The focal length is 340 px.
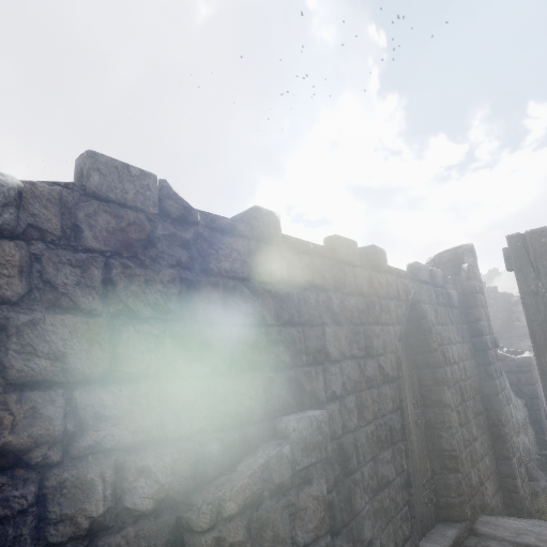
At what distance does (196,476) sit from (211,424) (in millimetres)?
361

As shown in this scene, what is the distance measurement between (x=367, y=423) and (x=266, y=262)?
8.34 ft

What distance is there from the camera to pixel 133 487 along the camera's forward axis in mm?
2007

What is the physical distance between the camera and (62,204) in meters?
2.13

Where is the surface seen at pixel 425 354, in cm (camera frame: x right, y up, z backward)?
(291, -159, -670)

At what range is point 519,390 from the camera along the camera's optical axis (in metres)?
12.6

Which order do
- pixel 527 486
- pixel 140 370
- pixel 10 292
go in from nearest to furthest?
pixel 10 292 → pixel 140 370 → pixel 527 486

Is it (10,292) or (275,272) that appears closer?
(10,292)

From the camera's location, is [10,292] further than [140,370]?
No

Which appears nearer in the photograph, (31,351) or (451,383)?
(31,351)

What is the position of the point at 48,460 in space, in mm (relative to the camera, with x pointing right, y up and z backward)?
(-1204, -1004, -1721)

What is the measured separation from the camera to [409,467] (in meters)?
4.90

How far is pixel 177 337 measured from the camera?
8.19 feet

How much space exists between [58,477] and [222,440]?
114 cm

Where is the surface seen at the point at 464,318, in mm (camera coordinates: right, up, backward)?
(4762, -1157, -8831)

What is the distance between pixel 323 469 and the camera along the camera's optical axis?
2.94 meters

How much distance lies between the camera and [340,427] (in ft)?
12.5

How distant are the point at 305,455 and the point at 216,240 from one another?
1.95 metres

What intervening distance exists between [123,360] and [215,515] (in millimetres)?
1157

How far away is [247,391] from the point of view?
2.85 m

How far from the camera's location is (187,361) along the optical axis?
2.51 metres

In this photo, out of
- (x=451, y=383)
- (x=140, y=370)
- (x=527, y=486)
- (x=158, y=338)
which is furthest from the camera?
(x=527, y=486)

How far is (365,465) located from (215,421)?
2.46 metres
